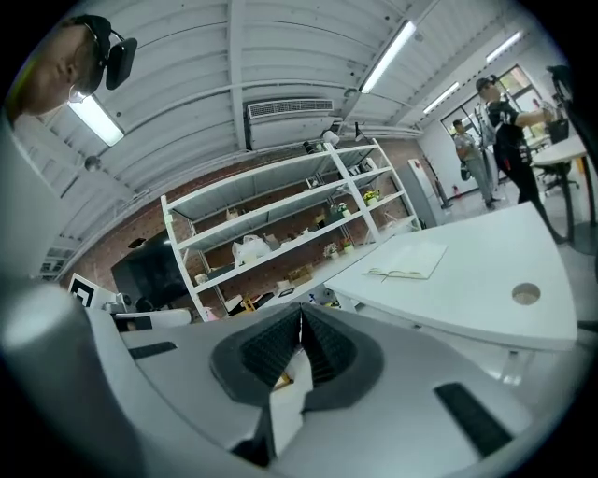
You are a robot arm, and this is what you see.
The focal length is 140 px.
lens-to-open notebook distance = 0.449 m
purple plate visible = N
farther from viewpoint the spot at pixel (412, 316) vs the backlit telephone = no backlit telephone in this image
